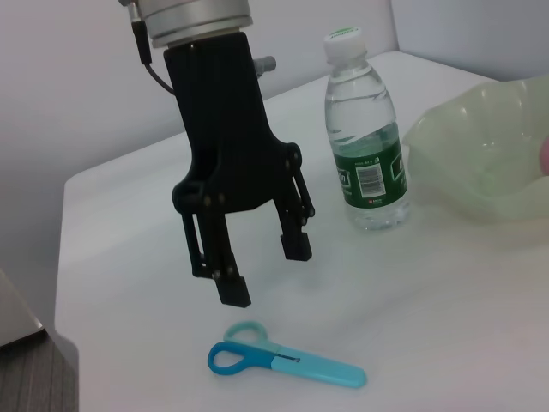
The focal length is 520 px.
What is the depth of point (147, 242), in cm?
58.5
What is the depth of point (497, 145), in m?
0.531
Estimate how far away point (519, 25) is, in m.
0.633
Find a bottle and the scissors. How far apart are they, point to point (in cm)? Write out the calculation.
Bottle: at (361, 118), depth ≈ 42.5 cm
Scissors: at (263, 354), depth ≈ 38.4 cm
Difference in the image plane ≈ 19.7 cm
Depth difference = 42.5 - 38.4 = 4.1 cm
Total distance = √(difference in the image plane² + depth difference²) = √(19.7² + 4.1²) = 20.1 cm
